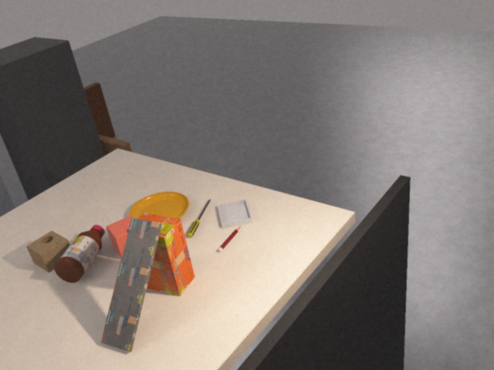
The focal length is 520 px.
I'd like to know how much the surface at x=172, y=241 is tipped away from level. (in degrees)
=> 90
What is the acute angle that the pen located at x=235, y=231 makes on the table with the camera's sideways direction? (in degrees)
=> 61
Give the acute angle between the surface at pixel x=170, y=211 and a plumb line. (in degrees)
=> 90
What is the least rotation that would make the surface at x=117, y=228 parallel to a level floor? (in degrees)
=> 0
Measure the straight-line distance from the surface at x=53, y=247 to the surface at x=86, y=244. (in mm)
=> 73
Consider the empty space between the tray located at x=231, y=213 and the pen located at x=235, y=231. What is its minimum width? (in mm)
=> 8
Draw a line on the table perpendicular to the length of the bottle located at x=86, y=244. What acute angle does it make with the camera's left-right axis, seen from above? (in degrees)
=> 17
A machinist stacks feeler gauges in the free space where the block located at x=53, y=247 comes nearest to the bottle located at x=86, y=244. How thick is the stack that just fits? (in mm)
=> 11
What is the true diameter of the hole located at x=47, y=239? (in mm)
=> 25
